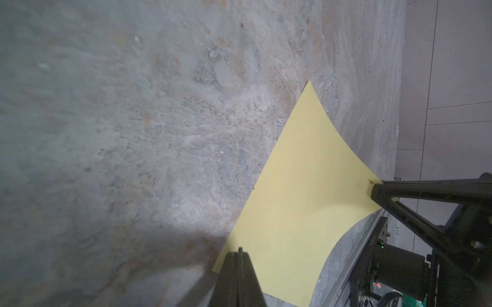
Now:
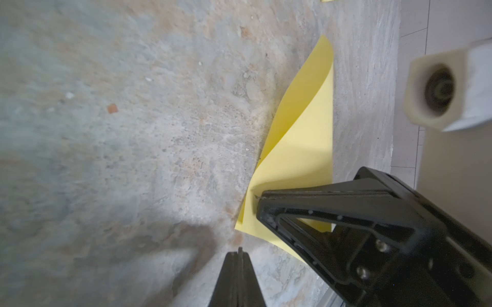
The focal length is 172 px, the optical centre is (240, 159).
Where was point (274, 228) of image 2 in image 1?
moved
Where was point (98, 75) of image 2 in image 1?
out of view
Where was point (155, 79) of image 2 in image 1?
[56, 65]
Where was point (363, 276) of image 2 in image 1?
moved
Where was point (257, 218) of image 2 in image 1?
moved
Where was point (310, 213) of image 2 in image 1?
moved
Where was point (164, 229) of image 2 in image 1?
[101, 276]
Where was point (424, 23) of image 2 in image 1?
out of view
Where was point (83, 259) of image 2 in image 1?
out of view
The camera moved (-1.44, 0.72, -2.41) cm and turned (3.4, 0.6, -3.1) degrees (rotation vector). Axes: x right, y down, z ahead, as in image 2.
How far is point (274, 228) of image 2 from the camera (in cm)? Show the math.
Same point in image 1: it moved, so can't triangulate
Depth: about 12.1 cm
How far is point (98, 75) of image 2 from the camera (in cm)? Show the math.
Same point in image 1: out of view, so can't triangulate
Depth: about 6.1 cm
